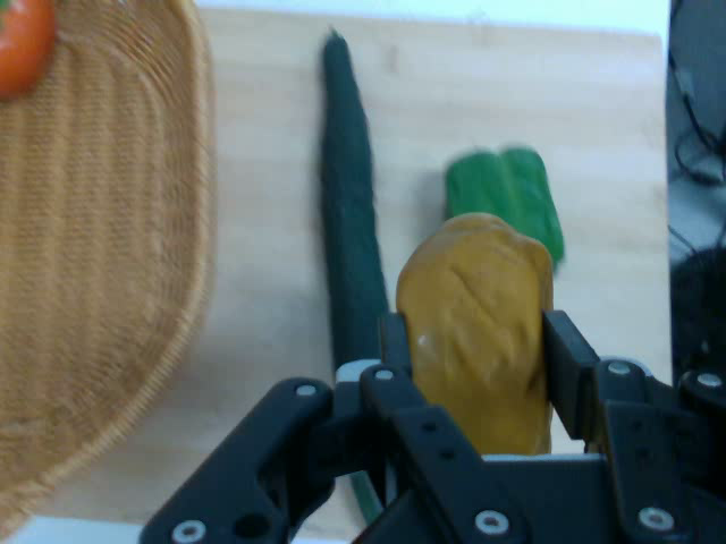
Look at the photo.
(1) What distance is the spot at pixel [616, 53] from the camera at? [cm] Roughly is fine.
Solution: approximately 48 centimeters
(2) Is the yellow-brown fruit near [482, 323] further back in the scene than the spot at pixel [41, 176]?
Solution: no
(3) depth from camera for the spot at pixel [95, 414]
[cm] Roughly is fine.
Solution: approximately 40 centimeters
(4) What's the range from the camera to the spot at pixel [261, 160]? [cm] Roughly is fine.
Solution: approximately 46 centimeters
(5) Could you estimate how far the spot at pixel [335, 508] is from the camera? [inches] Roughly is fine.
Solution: approximately 16 inches
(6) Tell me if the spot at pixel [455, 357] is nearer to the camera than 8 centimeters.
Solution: no
